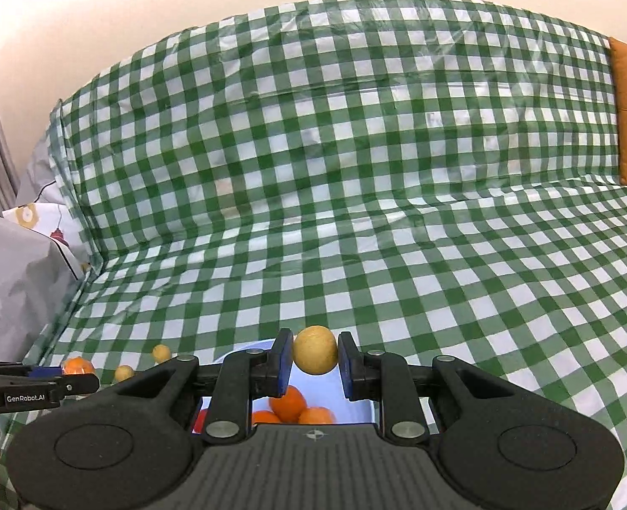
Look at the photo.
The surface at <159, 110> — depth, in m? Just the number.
0.531

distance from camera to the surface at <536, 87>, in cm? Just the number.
49.3

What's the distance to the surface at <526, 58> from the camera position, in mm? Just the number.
476

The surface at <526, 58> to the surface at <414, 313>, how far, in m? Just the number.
0.628

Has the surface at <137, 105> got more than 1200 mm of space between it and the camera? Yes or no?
No.

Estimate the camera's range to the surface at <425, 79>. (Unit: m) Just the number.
0.511

